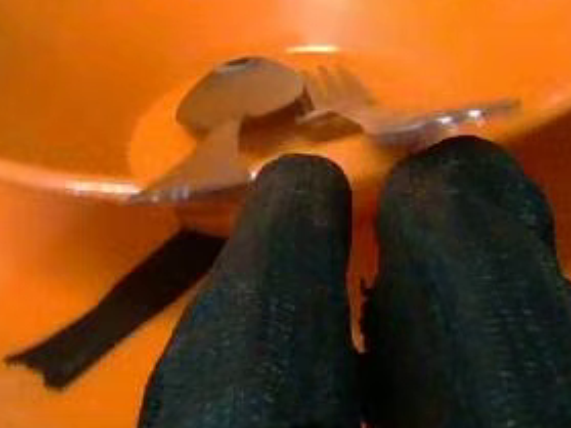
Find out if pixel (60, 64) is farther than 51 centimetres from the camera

No

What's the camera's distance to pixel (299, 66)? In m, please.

0.266 metres

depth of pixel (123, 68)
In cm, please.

26.4 centimetres

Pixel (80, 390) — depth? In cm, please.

17.8 centimetres

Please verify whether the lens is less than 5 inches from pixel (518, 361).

Yes

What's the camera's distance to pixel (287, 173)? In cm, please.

9.4 centimetres

